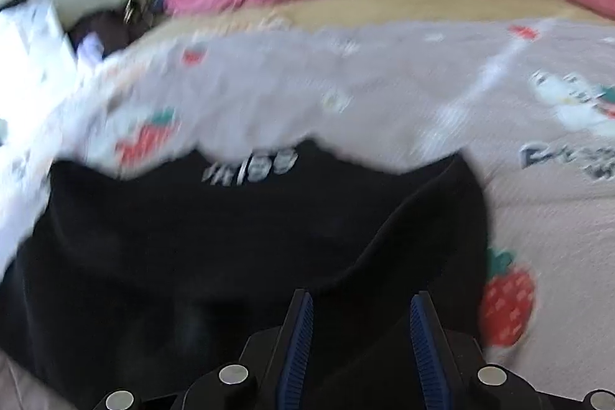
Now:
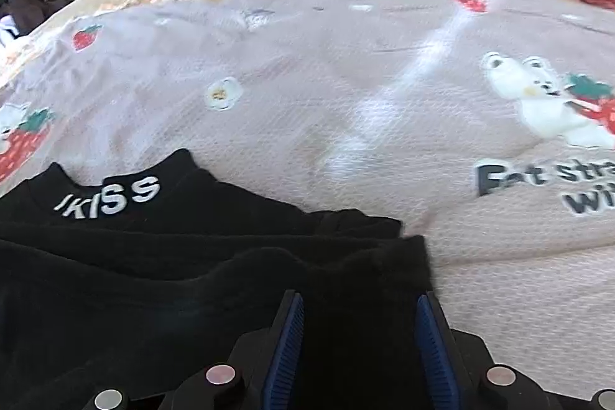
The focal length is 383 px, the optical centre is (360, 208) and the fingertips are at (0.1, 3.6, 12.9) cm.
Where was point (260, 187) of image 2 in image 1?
[371, 162]
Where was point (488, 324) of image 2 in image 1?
[528, 244]
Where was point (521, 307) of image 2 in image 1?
[551, 234]
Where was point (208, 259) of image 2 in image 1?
[322, 217]
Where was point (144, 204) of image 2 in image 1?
[281, 175]
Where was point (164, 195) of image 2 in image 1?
[300, 166]
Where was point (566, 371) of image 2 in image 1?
[584, 276]
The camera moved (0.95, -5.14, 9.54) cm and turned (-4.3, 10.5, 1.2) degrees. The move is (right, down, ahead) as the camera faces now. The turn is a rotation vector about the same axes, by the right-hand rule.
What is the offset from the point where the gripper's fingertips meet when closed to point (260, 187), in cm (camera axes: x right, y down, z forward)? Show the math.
Same point in image 1: (371, 162)
Lens distortion: small
Without the rotation = (371, 162) rotated by (4.3, -10.5, -1.2) degrees = (299, 132)
Parallax in y = 132 − 187 = -55 px
Pixels from centre = 132 − 208 = -76 px
Depth = (focal length × move down − pixels from centre × move ahead) ÷ parallax = (383 × (-5.14) − (-76) × 9.54) ÷ (-55) = (-1968.62 − (-725.04)) ÷ (-55) = -1243.58 ÷ (-55) = 22.6 cm
Right of the camera = (x − centre x) × depth ÷ focal length = (260 − 360) × 22.6 ÷ 383 = -5.9 cm
Down from the camera = (y − centre y) × depth ÷ focal length = (187 − 208) × 22.6 ÷ 383 = -1.2 cm
From the fingertips = (right, down, depth) − fingertips = (-5.9, -1.2, 22.6) − (0.1, 3.6, 12.9) = (-6.0, -4.8, 9.7) cm
Between the fingers? no
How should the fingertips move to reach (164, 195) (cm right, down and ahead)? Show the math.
Same point in image 1: (300, 166)
Lens distortion: too large to triangulate
Estimated depth ≈ 21.2 cm
Right of the camera ≈ -12.0 cm
Down from the camera ≈ -0.8 cm
From the fingertips = (right, down, depth) − fingertips = (-12.0, -0.8, 21.2) − (0.1, 3.6, 12.9) = (-12.1, -4.4, 8.3) cm
Between the fingers? no
